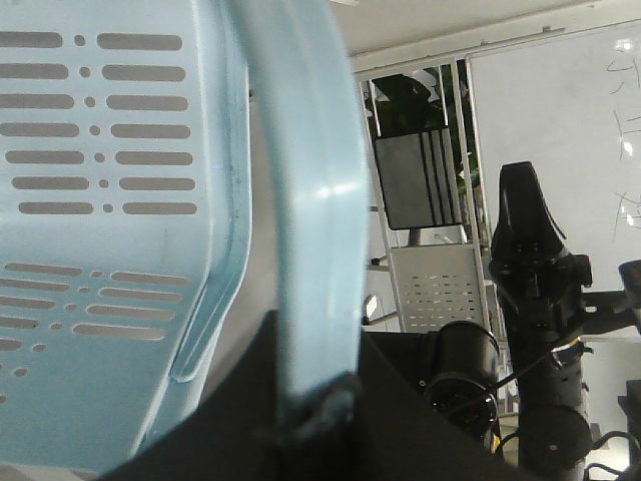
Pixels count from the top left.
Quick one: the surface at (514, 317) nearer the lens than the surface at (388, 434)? No
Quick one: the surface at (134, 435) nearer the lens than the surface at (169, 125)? Yes
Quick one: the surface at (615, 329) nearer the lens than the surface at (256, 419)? No
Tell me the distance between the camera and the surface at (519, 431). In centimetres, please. The depth is 44.7 centimeters.
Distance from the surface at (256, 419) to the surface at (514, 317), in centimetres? Somewhere around 38.4 centimeters.
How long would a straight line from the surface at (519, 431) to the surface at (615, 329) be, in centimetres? 13.3 centimeters
